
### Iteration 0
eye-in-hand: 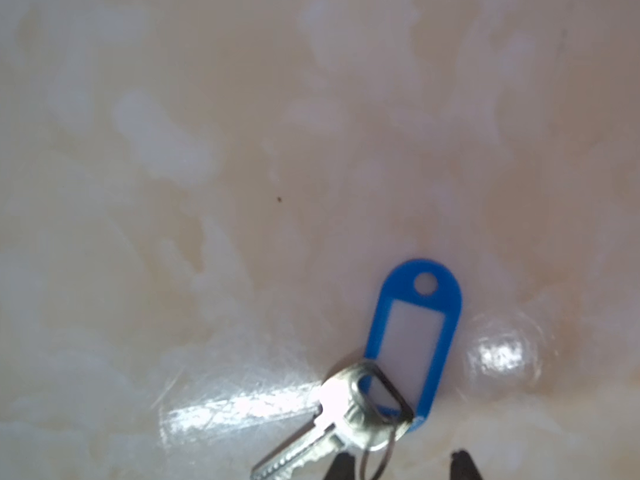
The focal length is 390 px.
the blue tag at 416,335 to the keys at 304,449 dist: 47 mm
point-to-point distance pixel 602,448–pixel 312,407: 87 mm

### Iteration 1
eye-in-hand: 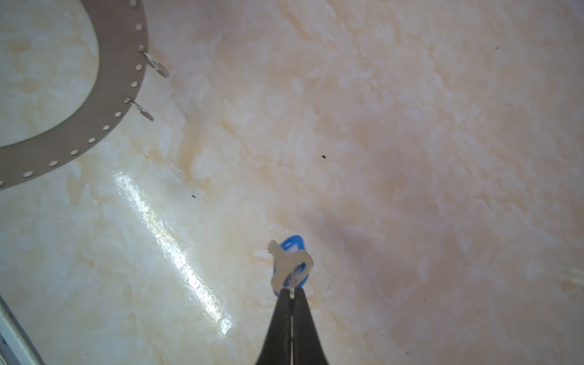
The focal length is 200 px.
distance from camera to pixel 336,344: 203 mm
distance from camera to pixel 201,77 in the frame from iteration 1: 207 mm
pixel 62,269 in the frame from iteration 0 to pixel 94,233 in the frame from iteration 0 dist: 13 mm

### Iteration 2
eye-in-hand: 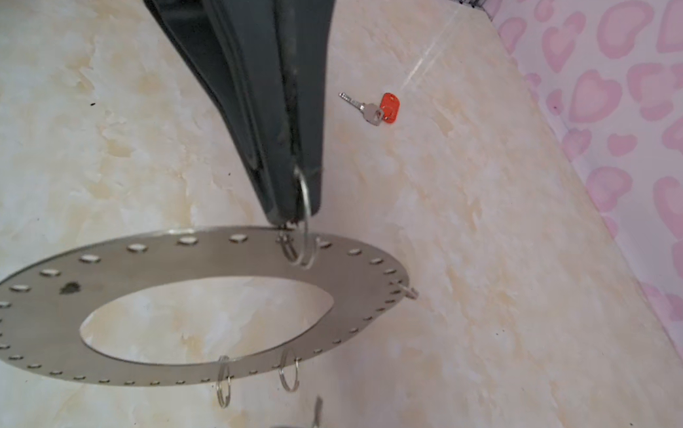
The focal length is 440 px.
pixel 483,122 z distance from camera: 597 mm
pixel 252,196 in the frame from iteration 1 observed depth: 204 mm

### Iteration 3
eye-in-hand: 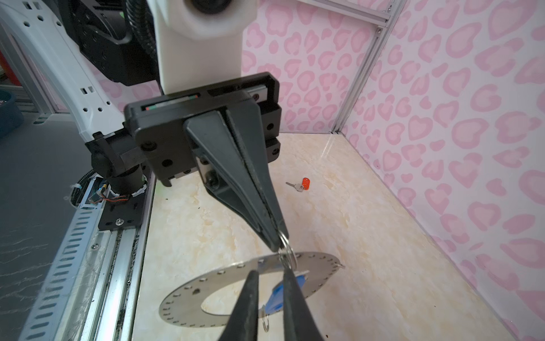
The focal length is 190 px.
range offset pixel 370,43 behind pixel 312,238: 247 mm
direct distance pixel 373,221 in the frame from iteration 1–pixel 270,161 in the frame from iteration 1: 124 mm
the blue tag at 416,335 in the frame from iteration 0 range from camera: 104 mm
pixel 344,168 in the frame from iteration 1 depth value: 219 mm
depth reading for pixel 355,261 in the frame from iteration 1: 213 mm
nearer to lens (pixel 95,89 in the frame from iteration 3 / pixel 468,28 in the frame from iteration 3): pixel 95,89 in the frame from iteration 3
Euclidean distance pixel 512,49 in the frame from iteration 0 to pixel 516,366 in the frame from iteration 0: 78 mm
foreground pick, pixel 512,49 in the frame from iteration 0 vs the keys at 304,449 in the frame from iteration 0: pixel 512,49 in the frame from iteration 0
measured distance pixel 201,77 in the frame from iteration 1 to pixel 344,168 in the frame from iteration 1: 171 mm
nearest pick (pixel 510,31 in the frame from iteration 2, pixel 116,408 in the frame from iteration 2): pixel 116,408 in the frame from iteration 2
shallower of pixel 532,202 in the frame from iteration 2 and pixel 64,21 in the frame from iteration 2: pixel 64,21 in the frame from iteration 2
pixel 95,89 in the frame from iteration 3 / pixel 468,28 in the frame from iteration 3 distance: 830 mm
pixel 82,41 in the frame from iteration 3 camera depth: 182 mm
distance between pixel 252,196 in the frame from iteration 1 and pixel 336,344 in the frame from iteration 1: 161 mm
